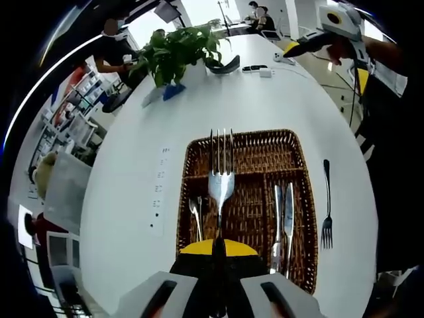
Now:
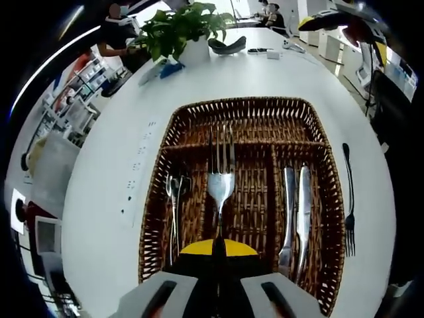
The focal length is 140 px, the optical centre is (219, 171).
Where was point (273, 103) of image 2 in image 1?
[266, 135]
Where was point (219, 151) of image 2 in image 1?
moved
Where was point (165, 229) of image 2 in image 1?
[191, 236]
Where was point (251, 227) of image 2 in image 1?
[252, 230]
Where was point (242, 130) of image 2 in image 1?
[242, 158]
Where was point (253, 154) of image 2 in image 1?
[251, 179]
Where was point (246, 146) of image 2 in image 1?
[245, 175]
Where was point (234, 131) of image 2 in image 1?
[236, 158]
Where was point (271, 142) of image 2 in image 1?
[263, 171]
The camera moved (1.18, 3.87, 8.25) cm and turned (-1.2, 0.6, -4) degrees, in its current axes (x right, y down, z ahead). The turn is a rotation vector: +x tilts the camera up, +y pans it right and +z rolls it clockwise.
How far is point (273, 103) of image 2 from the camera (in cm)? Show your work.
Same point in image 1: (266, 135)
Lens distortion: too large to triangulate
Depth by eye: about 21.2 cm
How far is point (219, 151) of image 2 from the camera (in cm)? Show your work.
Same point in image 1: it moved, so can't triangulate
Depth by eye: about 13.9 cm
